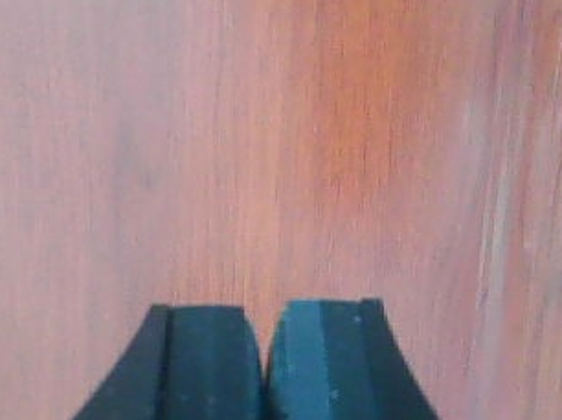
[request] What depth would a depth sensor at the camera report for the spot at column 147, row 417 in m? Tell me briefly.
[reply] Roughly 0.085 m.
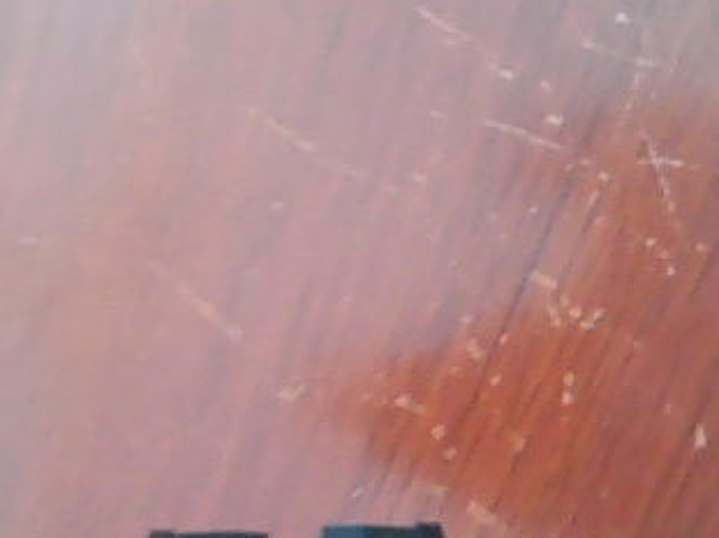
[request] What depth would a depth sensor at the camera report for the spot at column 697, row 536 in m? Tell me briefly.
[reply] Roughly 0.190 m.
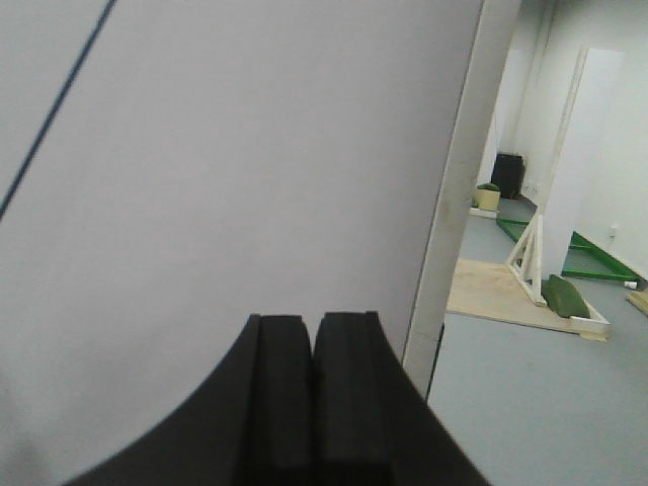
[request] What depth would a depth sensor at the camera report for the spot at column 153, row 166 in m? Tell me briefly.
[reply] Roughly 0.496 m.
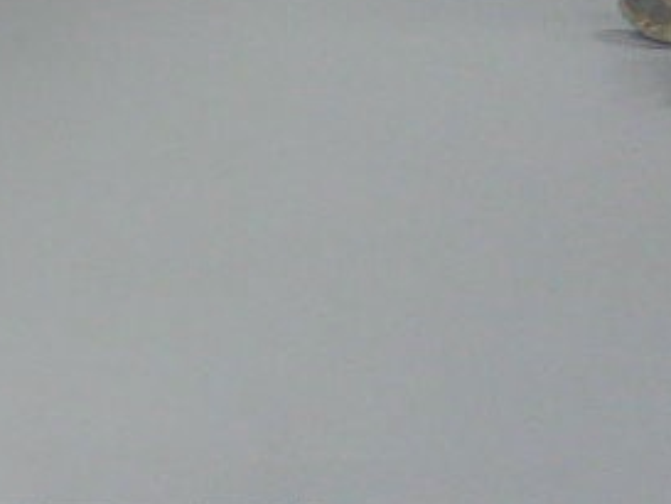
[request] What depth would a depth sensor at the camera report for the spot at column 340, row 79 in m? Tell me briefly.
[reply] Roughly 2.201 m.
